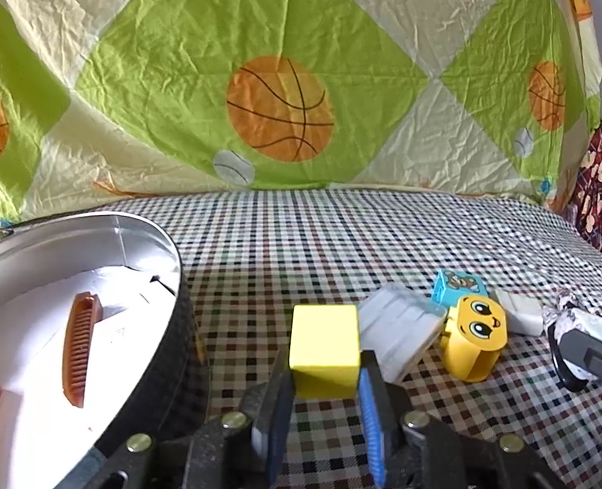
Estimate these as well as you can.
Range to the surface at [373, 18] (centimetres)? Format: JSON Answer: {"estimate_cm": 36.6}
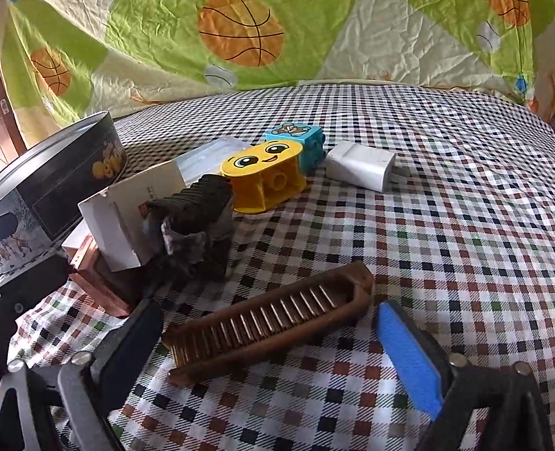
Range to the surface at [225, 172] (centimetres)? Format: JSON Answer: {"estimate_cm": 17.3}
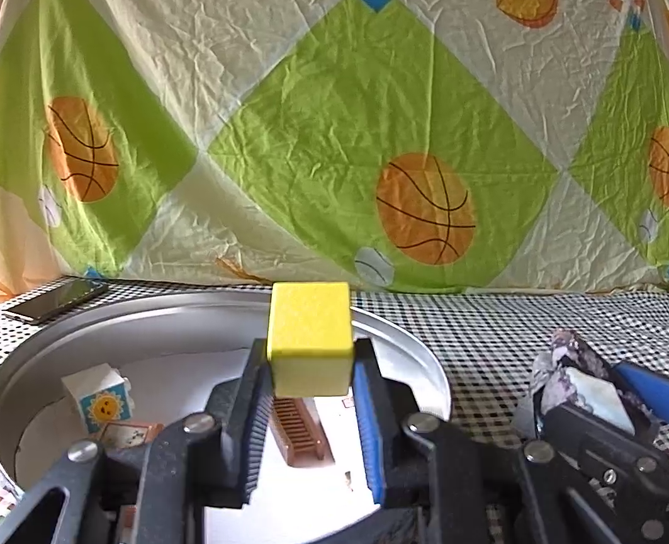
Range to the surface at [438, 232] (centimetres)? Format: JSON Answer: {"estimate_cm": 53.9}
